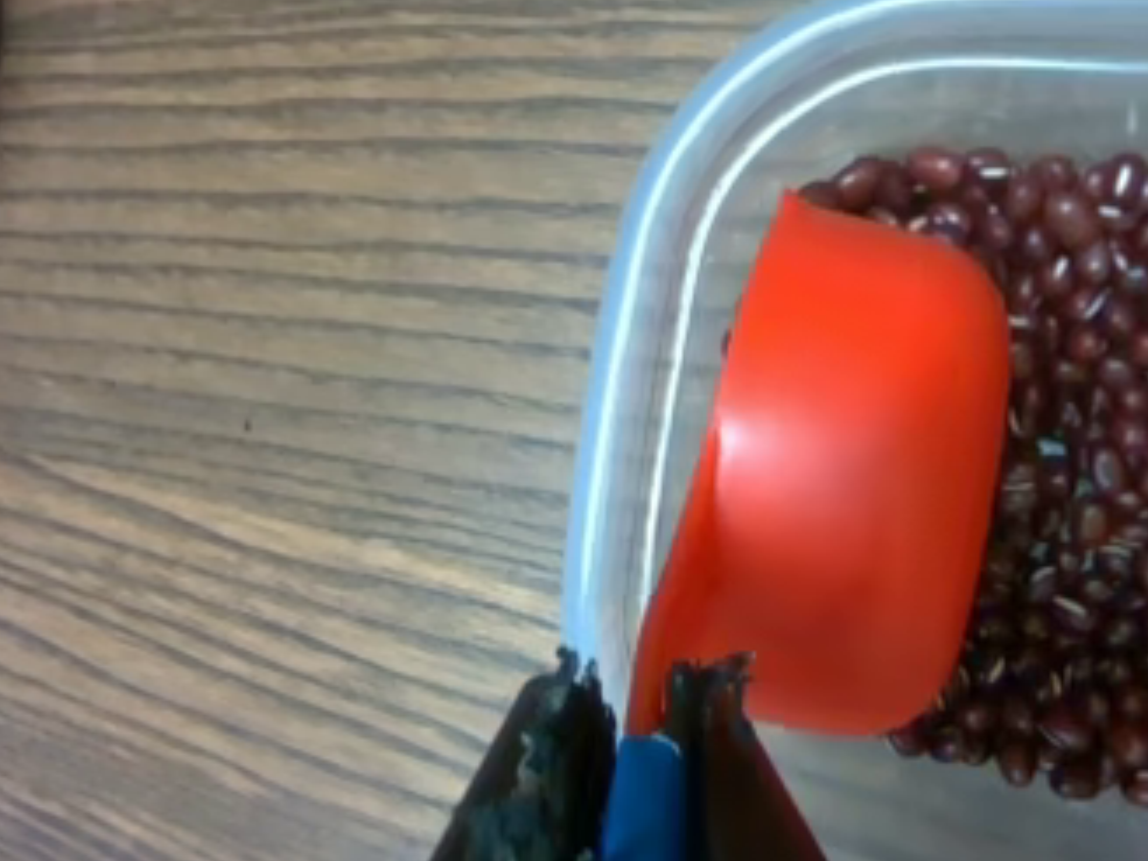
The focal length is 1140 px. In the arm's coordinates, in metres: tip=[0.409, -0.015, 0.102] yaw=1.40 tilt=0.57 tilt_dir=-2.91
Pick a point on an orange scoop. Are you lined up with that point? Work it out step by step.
Orange scoop: pixel (824, 561)
Spot straight below the gripper: (816, 577)
Offset right in the image ≈ 0.011 m
Offset up in the image ≈ 0.013 m
Image right, in the arm's axes = (cos(yaw), sin(yaw)) = (cos(1.40), sin(1.40)) = (0.170, 0.985)
Image up, in the arm's axes = (-sin(yaw), cos(yaw)) = (-0.985, 0.170)
Move = offset right × image right + offset up × image up = 0.011 × (0.170, 0.985) + 0.013 × (-0.985, 0.170) = (-0.011, 0.013) m
Goal = tip + move = (0.409, -0.015) + (-0.011, 0.013) = (0.398, -0.002) m
Distance to move = √((-0.011)² + 0.013²) = 0.017 m
Lined up (within 0.02 m)? 0.017 < 0.02, so yes
